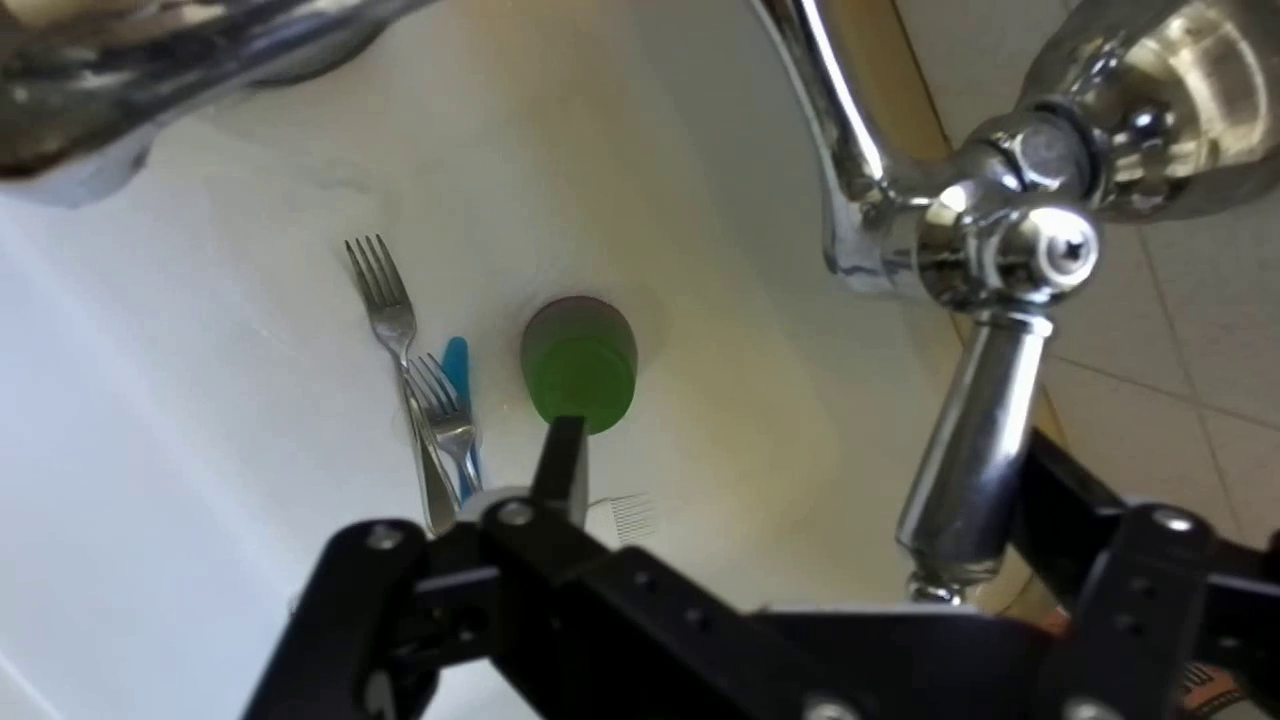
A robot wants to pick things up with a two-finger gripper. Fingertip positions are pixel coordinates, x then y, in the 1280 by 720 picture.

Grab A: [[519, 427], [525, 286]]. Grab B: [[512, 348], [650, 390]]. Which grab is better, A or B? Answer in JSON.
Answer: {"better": "B", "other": "slips"}

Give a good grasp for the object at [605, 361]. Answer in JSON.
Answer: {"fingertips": [[510, 384], [639, 342]]}

